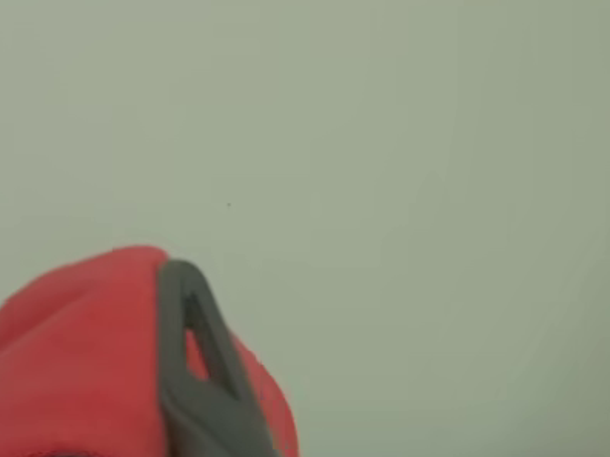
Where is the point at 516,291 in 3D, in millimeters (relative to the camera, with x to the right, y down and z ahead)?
(140, 44, 573)

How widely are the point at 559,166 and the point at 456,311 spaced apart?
4.44 inches

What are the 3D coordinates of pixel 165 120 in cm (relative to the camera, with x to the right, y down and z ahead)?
(-7.3, -5.8, 40.9)

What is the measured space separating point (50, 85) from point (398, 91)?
0.643ft

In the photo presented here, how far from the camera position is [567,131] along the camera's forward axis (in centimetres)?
52.8

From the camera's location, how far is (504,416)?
0.64m

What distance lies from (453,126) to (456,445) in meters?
0.28

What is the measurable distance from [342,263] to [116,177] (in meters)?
0.16

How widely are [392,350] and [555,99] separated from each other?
0.619 feet

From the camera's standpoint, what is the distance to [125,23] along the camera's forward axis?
0.38 metres

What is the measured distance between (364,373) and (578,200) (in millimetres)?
179

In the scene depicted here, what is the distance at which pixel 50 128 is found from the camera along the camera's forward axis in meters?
0.38

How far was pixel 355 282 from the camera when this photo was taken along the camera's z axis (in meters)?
0.51

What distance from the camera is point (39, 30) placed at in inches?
14.20

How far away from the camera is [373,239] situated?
1.640ft

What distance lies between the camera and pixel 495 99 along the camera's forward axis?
49.1cm

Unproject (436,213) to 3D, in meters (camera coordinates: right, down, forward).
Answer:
(0.078, -0.009, 0.510)

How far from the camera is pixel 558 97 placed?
20.16 inches
